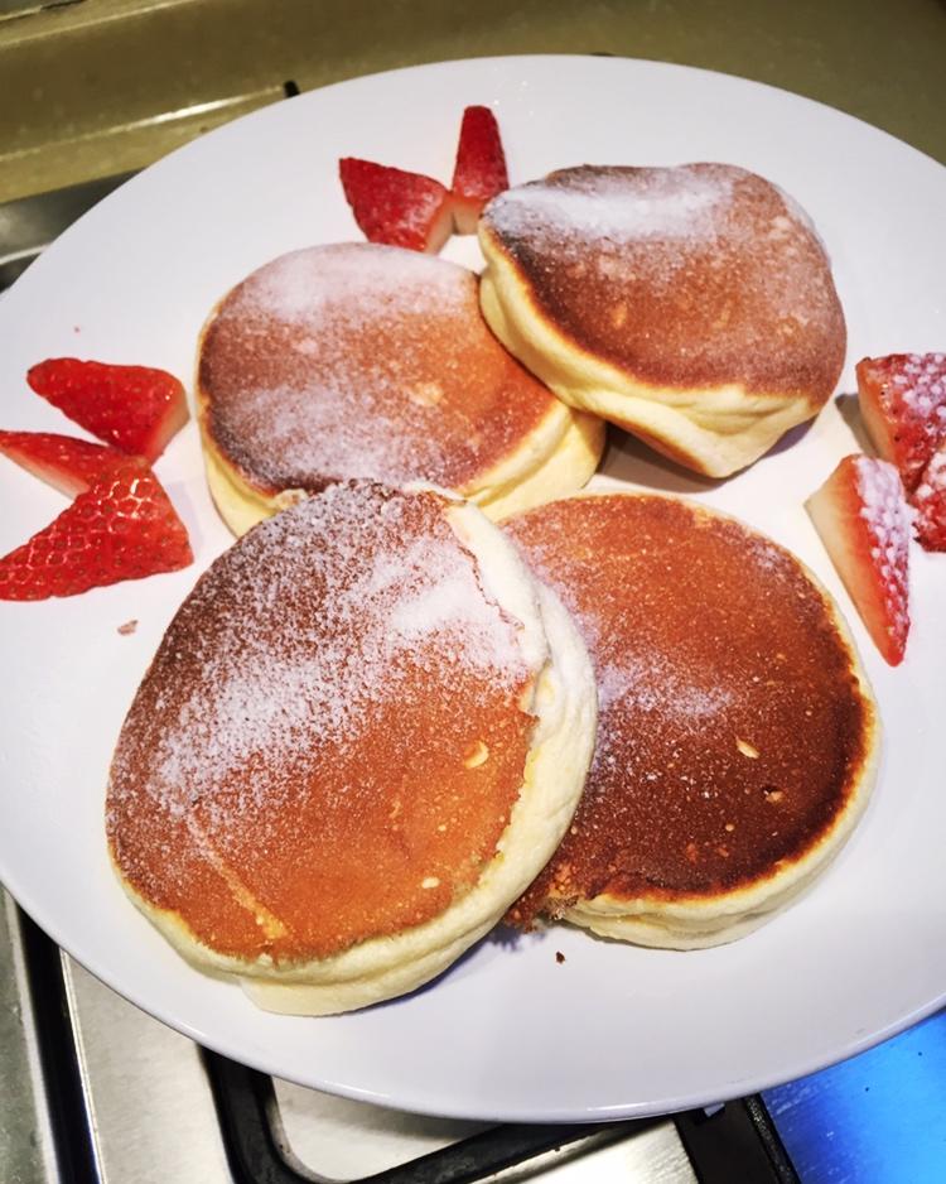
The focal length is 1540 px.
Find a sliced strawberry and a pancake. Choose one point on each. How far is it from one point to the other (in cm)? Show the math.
Sliced strawberry: pixel (869, 544), depth ≈ 29.2 cm
Pancake: pixel (348, 751), depth ≈ 25.4 cm
Offset across the image ≈ 10.2 cm
Depth offset = 29.2 - 25.4 = 3.8 cm
Straight-line distance = sqrt(offset across the image^2 + depth offset^2) = sqrt(10.2^2 + 3.8^2) = 10.9 cm
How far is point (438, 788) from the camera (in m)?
0.250
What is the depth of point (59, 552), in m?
0.299
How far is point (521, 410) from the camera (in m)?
0.304
